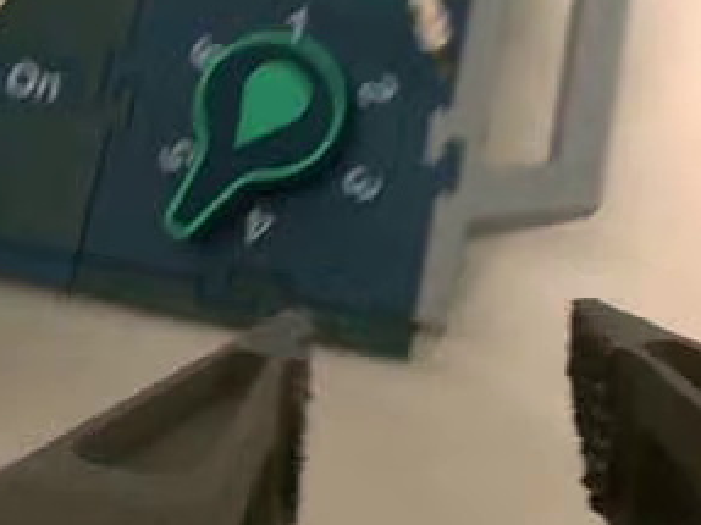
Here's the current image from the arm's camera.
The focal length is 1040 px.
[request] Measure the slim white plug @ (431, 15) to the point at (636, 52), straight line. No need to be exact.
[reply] 6 inches
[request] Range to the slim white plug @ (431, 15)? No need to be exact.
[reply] 11 inches
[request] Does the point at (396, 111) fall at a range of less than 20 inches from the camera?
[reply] yes
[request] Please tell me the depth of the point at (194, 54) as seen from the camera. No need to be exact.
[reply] 12 inches
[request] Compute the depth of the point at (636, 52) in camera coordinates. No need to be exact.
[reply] 15 inches
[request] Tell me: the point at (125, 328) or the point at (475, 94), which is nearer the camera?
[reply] the point at (475, 94)
